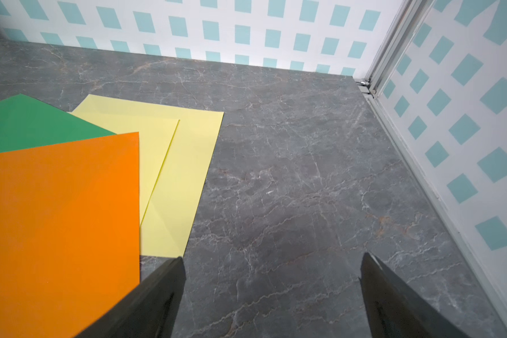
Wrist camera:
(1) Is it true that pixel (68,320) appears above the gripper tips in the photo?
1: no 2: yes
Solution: 1: no
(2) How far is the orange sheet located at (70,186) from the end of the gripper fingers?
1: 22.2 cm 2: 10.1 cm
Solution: 1: 22.2 cm
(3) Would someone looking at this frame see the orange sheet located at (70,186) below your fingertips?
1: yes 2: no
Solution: 2: no
